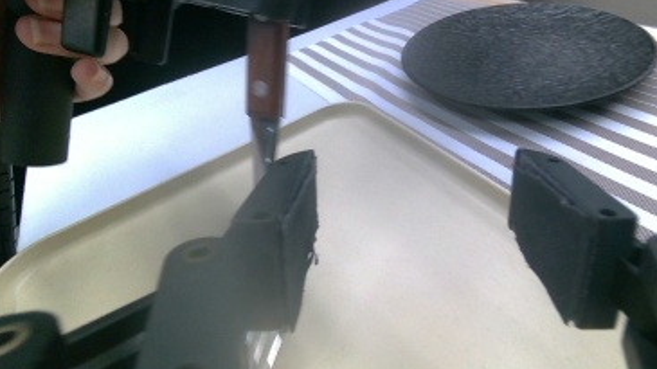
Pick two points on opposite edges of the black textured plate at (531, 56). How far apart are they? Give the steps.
Actual size ≈ 19.9 cm
Edge pixels: (402, 56), (656, 56)
Size in pixels = 656 − 402 = 254 px
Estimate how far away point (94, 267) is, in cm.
23.5
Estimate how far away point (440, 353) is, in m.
0.168
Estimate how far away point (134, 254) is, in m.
0.240
